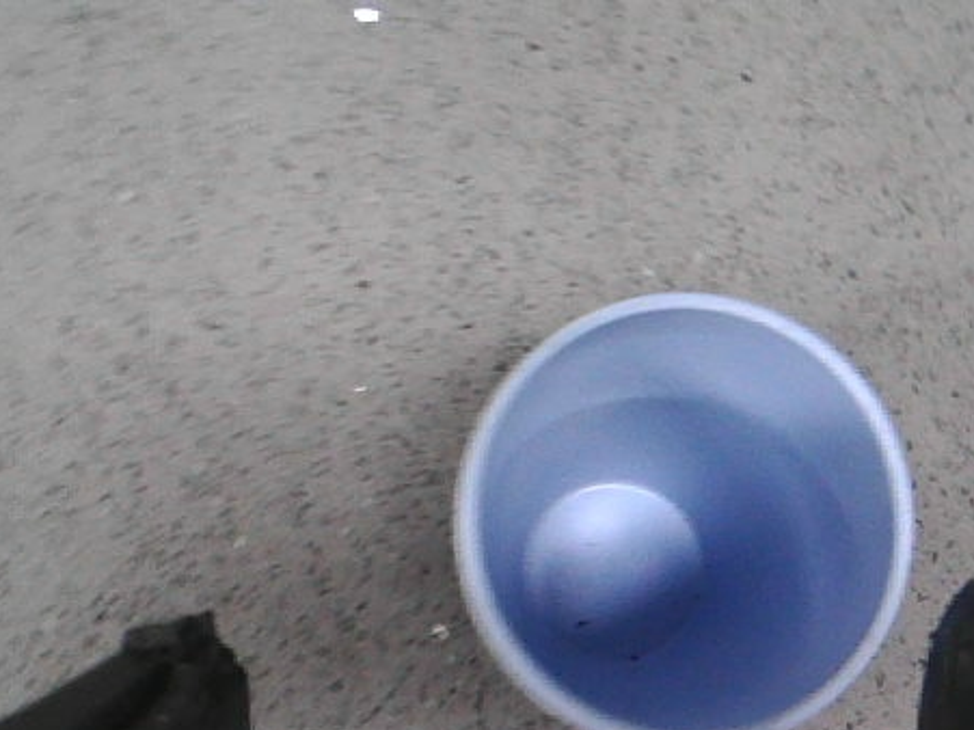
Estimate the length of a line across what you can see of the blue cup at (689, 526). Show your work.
Real span ~ 7.8 cm
Endpoints: (479, 422), (888, 626)
Span in the image = sqrt((888 - 479)**2 + (626 - 422)**2) = 457 px
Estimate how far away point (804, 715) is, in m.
0.175
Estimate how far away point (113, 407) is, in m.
0.279
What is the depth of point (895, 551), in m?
0.183
